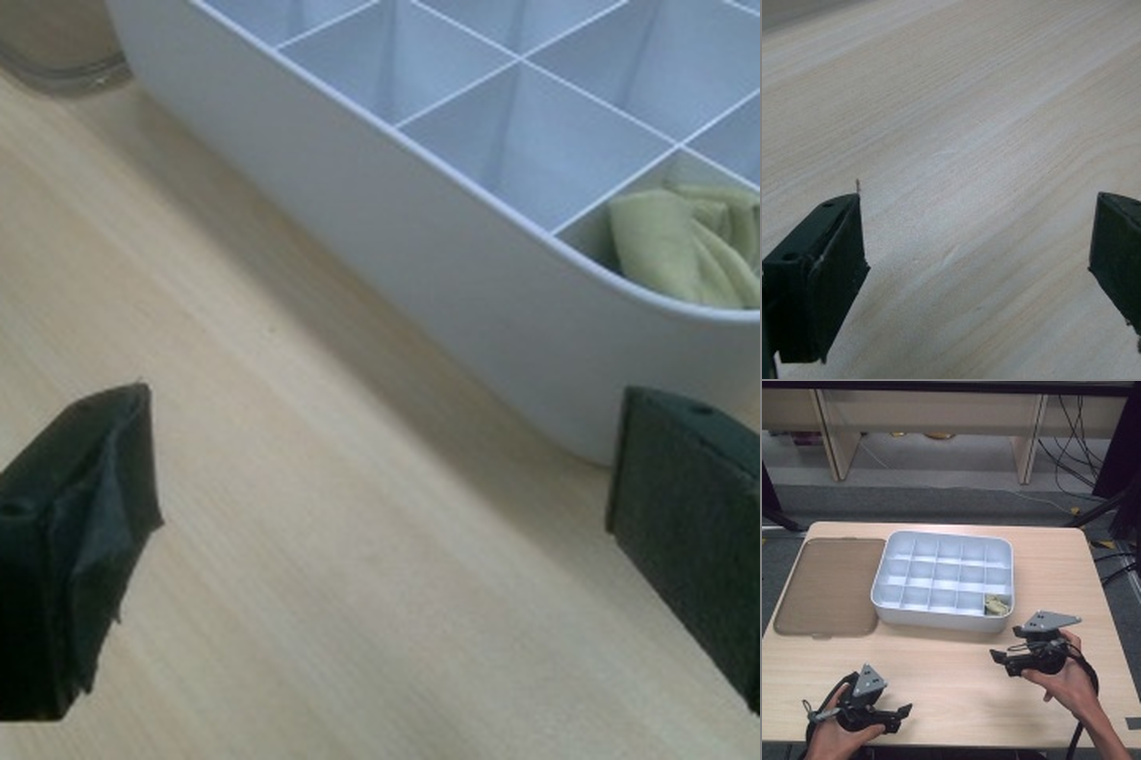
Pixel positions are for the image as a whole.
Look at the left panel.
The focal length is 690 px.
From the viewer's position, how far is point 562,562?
0.19 metres

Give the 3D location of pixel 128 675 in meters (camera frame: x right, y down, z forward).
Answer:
(-0.066, 0.077, 0.174)

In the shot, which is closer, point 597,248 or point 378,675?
point 378,675

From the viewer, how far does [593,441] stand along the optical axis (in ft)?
0.64

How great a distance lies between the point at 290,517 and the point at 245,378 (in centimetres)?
5.2

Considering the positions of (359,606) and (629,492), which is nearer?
(629,492)

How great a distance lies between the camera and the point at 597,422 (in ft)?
0.61

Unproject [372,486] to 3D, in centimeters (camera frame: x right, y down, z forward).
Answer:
(-0.3, 3.2, 20.5)

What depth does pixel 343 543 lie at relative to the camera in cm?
19.6

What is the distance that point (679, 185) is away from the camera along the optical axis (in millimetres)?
211

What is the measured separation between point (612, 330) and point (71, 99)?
27.9 centimetres

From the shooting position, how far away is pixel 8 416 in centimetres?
21.6

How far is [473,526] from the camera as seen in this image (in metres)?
0.20

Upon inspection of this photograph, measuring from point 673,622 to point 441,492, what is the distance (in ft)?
0.22

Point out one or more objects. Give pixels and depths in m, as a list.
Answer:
- yellow-green cloth [692,239]: 0.185 m

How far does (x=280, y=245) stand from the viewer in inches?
10.24

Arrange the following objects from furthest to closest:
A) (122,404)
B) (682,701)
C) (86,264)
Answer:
(86,264)
(682,701)
(122,404)

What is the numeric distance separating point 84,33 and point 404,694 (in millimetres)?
348
